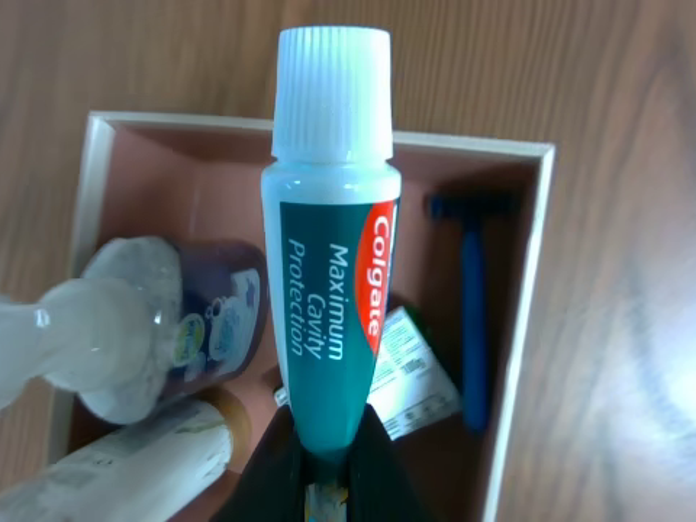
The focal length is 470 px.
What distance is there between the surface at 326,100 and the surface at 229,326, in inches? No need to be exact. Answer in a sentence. The distance separating the surface at 326,100 and the surface at 229,326 is roughly 7 in.
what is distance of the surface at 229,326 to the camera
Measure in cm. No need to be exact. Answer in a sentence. Along the camera's viewing axis, the surface at 229,326 is 23 cm out.
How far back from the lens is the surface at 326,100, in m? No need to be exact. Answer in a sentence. The range from the camera to the surface at 326,100 is 0.06 m.
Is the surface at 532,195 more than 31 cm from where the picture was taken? no
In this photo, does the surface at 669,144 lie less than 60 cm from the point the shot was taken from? yes
